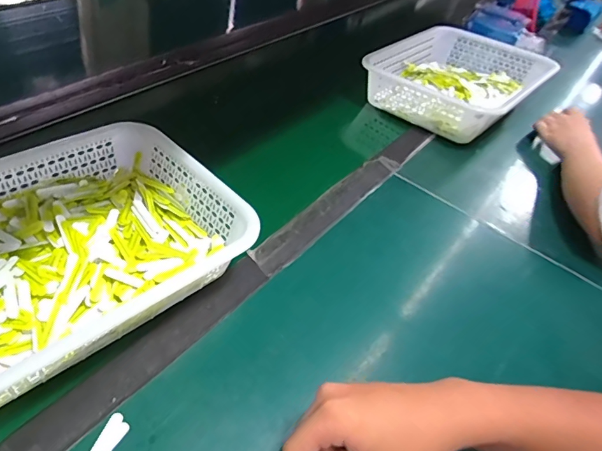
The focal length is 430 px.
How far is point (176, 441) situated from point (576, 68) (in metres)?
1.300

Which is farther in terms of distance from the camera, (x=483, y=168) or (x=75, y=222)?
(x=483, y=168)

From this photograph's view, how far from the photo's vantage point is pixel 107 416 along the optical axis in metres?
0.351

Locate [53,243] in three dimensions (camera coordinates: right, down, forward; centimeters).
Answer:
(-25.7, 1.8, 41.0)

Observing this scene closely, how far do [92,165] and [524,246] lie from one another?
1.982 ft

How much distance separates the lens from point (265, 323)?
462 millimetres

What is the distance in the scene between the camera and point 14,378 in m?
0.316

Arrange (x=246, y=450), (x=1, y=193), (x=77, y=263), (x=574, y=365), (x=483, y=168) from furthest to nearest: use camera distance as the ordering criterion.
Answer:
(x=483, y=168) → (x=574, y=365) → (x=1, y=193) → (x=77, y=263) → (x=246, y=450)

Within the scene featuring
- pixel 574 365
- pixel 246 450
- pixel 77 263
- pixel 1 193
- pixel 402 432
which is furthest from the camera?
pixel 574 365

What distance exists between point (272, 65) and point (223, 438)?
5.908 feet

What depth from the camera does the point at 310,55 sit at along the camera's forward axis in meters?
1.928

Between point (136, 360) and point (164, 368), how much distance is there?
2.9cm

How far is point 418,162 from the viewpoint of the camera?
0.756 meters

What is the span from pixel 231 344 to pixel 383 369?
0.162 m

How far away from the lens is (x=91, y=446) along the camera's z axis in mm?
331

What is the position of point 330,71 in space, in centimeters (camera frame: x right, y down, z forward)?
(11.1, -65.9, 191.6)

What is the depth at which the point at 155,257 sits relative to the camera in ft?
1.495

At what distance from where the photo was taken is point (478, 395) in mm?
345

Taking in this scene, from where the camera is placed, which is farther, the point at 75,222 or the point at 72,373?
the point at 75,222

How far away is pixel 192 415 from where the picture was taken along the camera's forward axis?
372 millimetres

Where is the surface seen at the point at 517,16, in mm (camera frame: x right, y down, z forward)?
(587, -581, 1335)

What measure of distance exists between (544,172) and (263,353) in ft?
2.079

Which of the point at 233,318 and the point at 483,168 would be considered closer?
the point at 233,318
